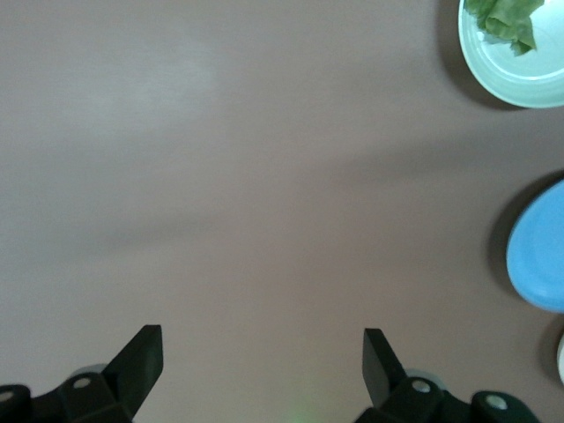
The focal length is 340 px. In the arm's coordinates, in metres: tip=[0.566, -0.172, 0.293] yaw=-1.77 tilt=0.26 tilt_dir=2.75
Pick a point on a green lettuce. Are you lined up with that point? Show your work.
Green lettuce: at (504, 18)
Spot straight below the gripper: (287, 189)
Error right in the picture ≈ 0.227 m
Error up in the picture ≈ 0.184 m
Picture right, in the arm's axes = (cos(yaw), sin(yaw)) = (cos(-1.77), sin(-1.77)) = (-0.198, -0.980)
Picture up, in the arm's axes = (-sin(yaw), cos(yaw)) = (0.980, -0.198)
Move = error right * picture right + error up * picture up = 0.227 * (-0.198, -0.980) + 0.184 * (0.980, -0.198) = (0.135, -0.259) m
Goal = tip + move = (0.566, -0.172) + (0.135, -0.259) = (0.701, -0.431) m
Distance to move = sqrt(0.135^2 + (-0.259)^2) = 0.292 m
Lined up (within 0.02 m)? 0.292 >= 0.02, so no
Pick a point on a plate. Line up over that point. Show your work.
Plate: at (535, 246)
Spot straight below the gripper: (287, 189)
Error right in the picture ≈ 0.307 m
Error up in the picture ≈ -0.070 m
Picture right, in the arm's axes = (cos(yaw), sin(yaw)) = (cos(-1.77), sin(-1.77)) = (-0.198, -0.980)
Picture up, in the arm's axes = (-sin(yaw), cos(yaw)) = (0.980, -0.198)
Move = error right * picture right + error up * picture up = 0.307 * (-0.198, -0.980) + (-0.070) * (0.980, -0.198) = (-0.129, -0.287) m
Goal = tip + move = (0.566, -0.172) + (-0.129, -0.287) = (0.437, -0.459) m
Distance to move = sqrt((-0.129)^2 + (-0.287)^2) = 0.315 m
Lined up before moving (within 0.02 m)? 0.315 >= 0.02, so no
